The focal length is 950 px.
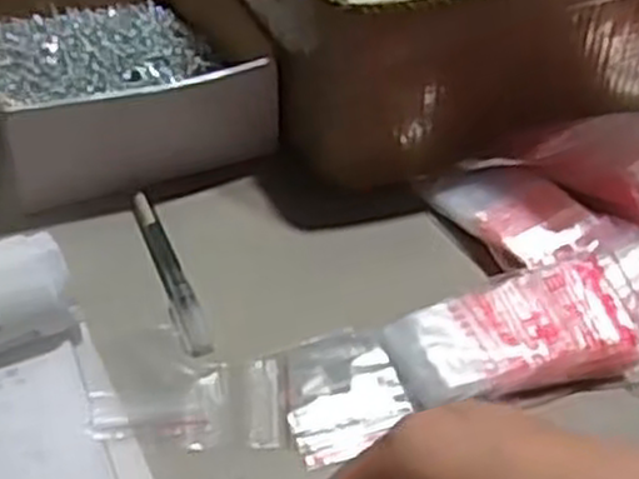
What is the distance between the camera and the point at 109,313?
47.4cm

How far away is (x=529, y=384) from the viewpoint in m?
0.433

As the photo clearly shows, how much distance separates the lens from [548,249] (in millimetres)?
485

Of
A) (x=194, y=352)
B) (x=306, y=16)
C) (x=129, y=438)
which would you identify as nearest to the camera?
(x=129, y=438)

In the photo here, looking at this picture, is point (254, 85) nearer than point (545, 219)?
No

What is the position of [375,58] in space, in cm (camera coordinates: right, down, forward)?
(3.0, -9.8, 50.9)

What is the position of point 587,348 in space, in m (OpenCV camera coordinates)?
(0.123, 0.050, 0.437)

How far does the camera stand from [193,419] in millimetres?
428

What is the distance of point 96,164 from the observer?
1.822 ft

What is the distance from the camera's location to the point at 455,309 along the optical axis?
45.8 cm

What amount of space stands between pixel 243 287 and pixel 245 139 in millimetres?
111

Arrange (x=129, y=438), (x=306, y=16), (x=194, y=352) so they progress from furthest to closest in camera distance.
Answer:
(x=306, y=16)
(x=194, y=352)
(x=129, y=438)

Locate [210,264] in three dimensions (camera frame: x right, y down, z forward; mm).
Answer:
(-57, 13, 507)

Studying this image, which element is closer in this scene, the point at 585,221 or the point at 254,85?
the point at 585,221

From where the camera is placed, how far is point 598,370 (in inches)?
17.38

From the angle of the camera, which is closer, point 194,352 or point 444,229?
point 194,352

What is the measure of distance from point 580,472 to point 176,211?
311 millimetres

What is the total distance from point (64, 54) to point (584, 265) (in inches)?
15.10

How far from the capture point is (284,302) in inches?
19.59

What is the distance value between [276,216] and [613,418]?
215 millimetres

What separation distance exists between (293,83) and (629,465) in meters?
0.333

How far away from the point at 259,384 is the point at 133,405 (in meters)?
0.056

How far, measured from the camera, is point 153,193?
1.872 feet
